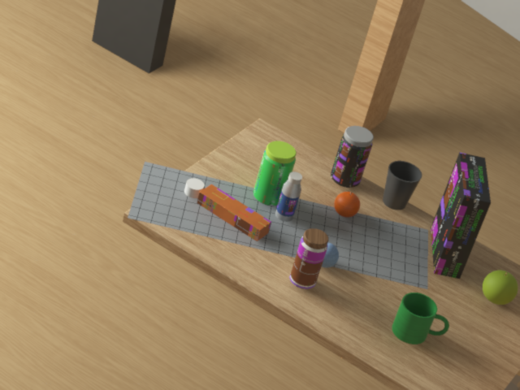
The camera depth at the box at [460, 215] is 301 cm.
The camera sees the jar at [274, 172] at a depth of 312 cm.
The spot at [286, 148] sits 313 cm from the camera.
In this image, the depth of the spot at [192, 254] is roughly 299 cm.
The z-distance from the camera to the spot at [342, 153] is 325 cm.
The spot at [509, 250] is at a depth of 431 cm.
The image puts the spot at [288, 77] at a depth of 483 cm.
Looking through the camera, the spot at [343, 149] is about 325 cm away.
